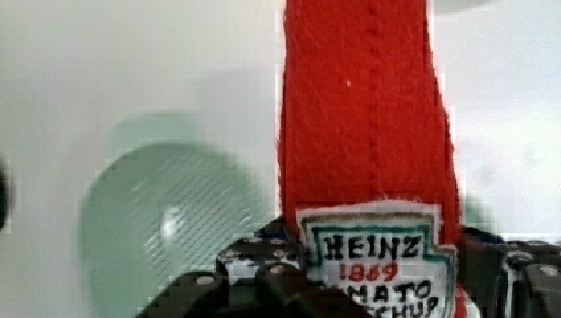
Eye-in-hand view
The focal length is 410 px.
Operator: For point x=192, y=58 and point x=328, y=251, whose distance to the camera is larger?
Robot: point x=192, y=58
Operator: How far does the camera sit from point x=327, y=13? Roughly is fine. Don't use digits.
Robot: six inches
Operator: Find the depth of point x=340, y=251. Roughly is fine. Don't use digits.
Robot: five inches
Operator: Estimate the distance that separates point x=439, y=182 and point x=76, y=69. Roughly is fine. Don't use digits.
Robot: fifteen inches
Operator: Identify the one closer to the camera: point x=76, y=69 or point x=439, y=182.
Robot: point x=439, y=182
Operator: In this image, is point x=215, y=70 over 20 inches away from the camera?
Robot: no
